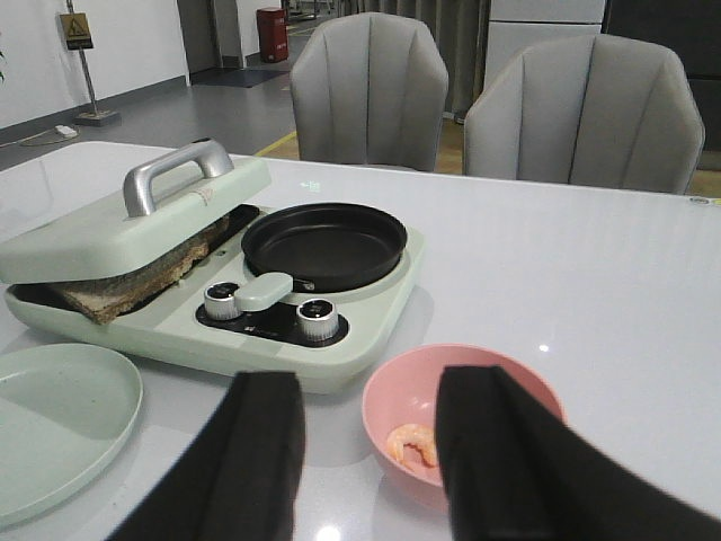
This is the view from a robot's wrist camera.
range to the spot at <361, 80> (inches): 70.1
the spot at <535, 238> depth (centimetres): 71.2
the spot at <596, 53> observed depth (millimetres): 1230
